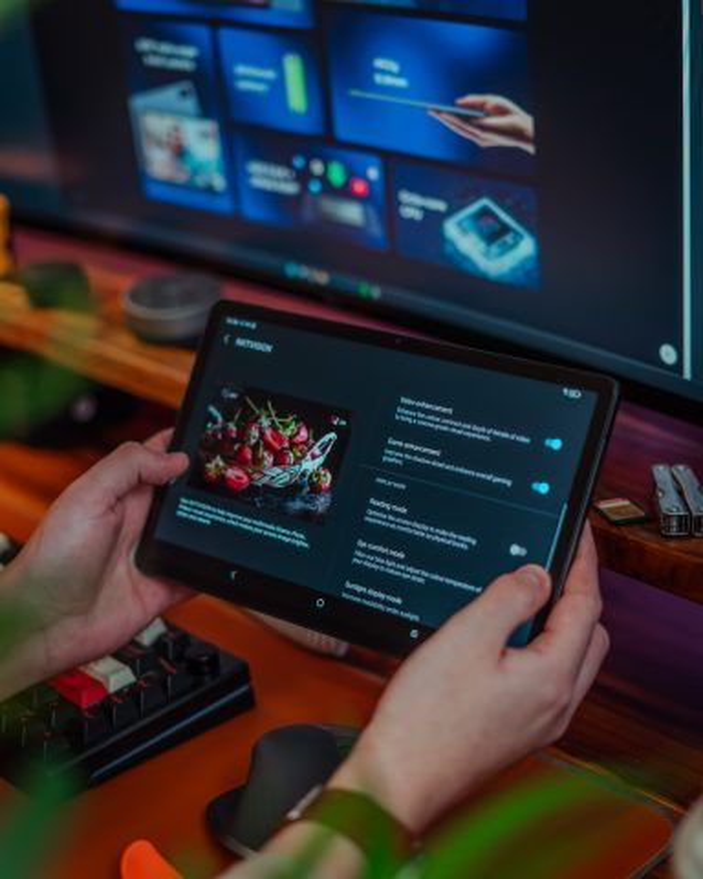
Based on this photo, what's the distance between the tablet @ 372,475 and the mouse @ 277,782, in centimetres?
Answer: 18
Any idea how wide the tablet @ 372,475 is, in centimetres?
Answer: 24
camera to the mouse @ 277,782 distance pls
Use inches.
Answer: 39
